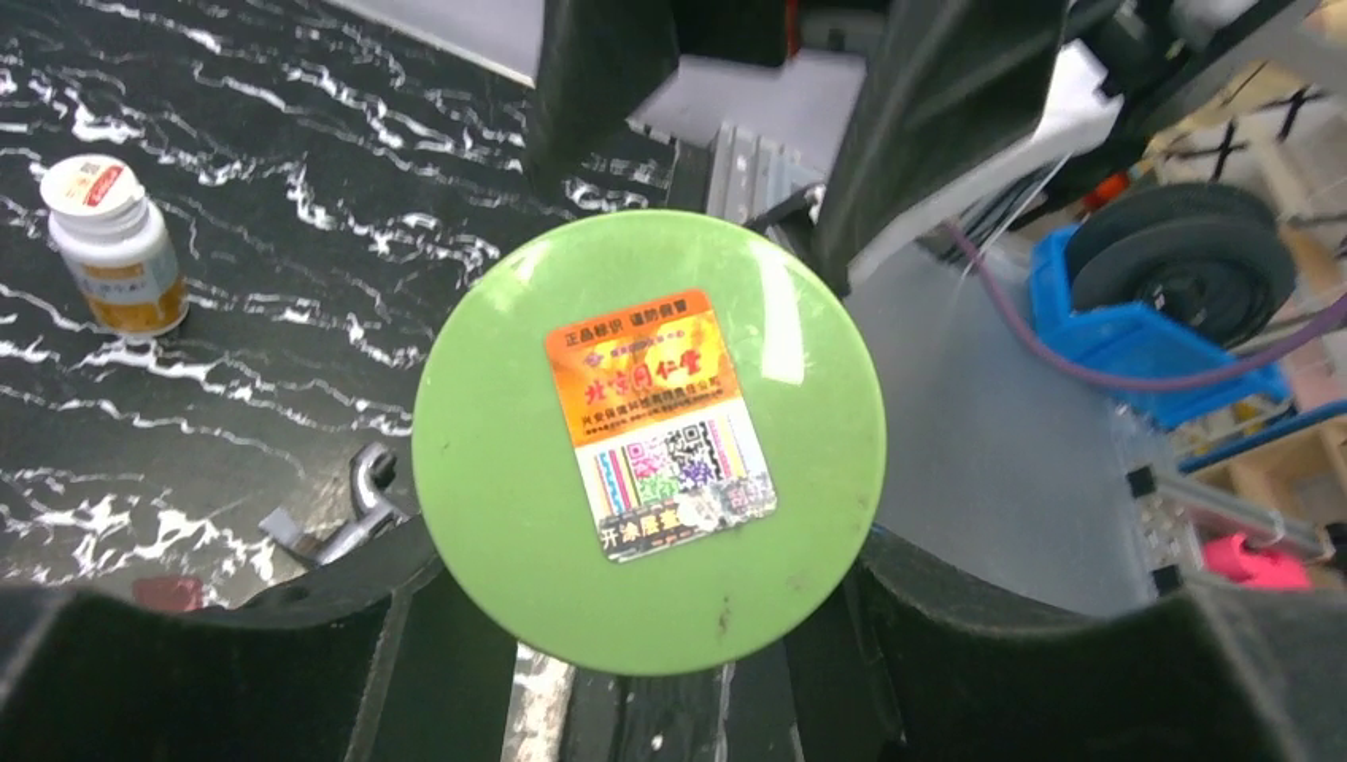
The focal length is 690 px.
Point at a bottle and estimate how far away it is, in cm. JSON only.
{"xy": [105, 223], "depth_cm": 34.4}
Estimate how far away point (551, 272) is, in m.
0.075
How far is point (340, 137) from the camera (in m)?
0.553
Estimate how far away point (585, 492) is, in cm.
7.1
